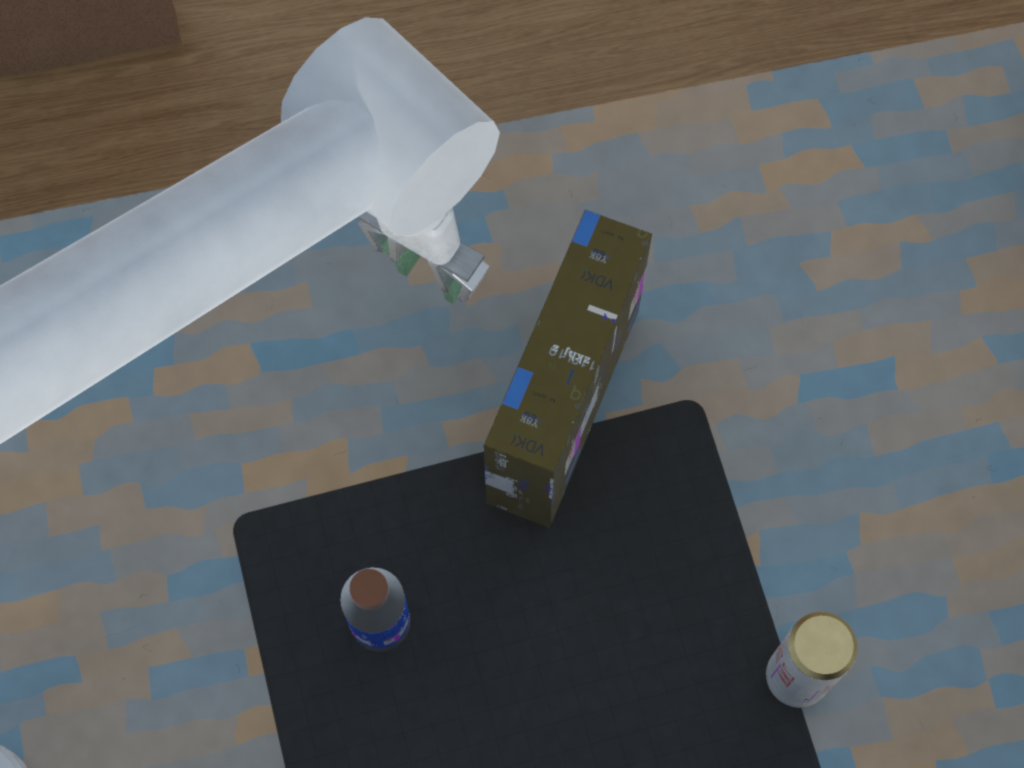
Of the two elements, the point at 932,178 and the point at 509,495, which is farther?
the point at 932,178

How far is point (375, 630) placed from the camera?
1384mm

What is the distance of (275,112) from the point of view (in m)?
2.495

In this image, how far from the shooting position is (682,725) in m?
1.442

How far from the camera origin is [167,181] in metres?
2.458

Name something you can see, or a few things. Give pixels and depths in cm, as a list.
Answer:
- bottle [375,609]: 136.4 cm
- box [565,368]: 137.3 cm

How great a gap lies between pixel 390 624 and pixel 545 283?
14.41 inches

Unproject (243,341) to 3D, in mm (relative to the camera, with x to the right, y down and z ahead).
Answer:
(-241, -38, 1561)

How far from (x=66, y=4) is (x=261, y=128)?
1.027 feet

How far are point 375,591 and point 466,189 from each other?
1.280 feet

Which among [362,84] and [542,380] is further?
[542,380]

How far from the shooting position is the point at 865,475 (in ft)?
4.979

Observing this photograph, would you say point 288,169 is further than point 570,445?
No

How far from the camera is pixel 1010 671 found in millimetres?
1459

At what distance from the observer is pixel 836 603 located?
1.479m

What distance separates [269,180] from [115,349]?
133 mm

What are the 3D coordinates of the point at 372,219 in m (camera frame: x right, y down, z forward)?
(-0.099, -0.117, 1.241)

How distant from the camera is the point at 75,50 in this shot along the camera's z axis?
2.488 m
